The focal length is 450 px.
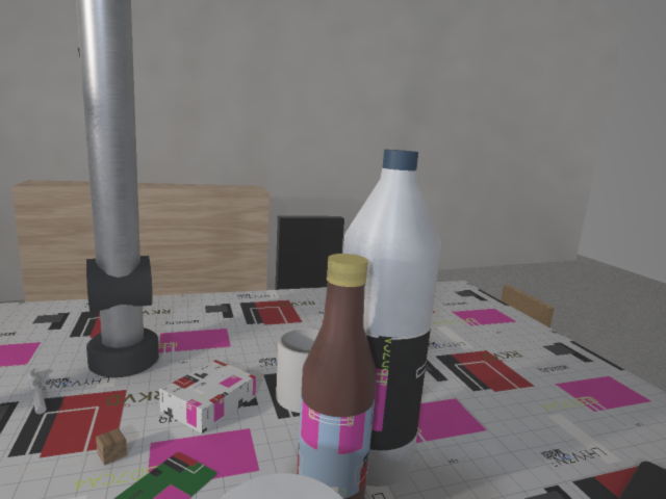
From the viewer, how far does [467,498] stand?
42.0cm

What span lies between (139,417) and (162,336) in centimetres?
20.6

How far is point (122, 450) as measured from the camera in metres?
0.44

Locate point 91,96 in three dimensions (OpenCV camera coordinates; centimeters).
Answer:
(-25.6, -16.3, 47.6)

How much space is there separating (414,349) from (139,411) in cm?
33.0

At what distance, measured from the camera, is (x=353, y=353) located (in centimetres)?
33.7

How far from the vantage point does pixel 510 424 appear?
0.54 meters

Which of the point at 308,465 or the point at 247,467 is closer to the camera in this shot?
the point at 308,465

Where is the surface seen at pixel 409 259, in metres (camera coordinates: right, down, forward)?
(0.063, 0.008, 0.371)

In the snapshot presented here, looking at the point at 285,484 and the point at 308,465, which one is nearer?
the point at 285,484

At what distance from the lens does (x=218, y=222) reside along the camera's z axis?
1.80 m

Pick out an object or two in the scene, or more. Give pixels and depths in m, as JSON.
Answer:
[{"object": "box", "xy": [207, 395], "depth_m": 0.502}, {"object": "bottle", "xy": [396, 308], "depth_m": 0.381}]

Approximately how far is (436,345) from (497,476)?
0.29m

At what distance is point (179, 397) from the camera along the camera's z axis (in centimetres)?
49.4

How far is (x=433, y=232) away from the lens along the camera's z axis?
389mm

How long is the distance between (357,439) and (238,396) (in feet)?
0.72

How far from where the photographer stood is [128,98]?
0.49 metres

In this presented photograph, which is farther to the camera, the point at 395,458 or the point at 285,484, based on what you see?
the point at 395,458
